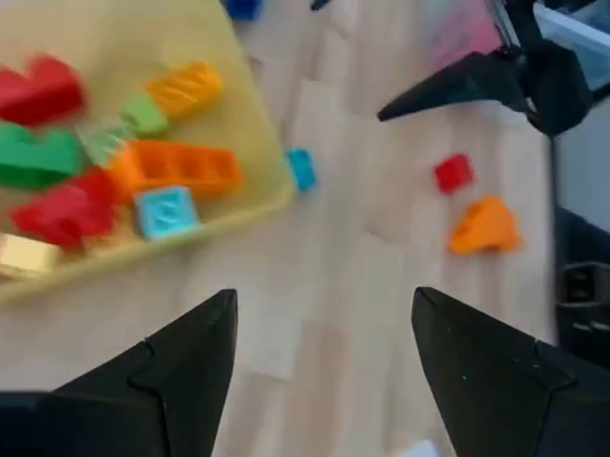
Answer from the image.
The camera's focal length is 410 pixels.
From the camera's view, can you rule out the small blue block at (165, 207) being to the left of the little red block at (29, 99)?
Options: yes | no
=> yes
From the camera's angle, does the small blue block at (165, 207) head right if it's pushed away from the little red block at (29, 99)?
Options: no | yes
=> yes
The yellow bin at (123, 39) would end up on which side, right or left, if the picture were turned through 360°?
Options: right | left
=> left
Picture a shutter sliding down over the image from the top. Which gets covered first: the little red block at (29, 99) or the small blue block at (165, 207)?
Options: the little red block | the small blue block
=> the little red block
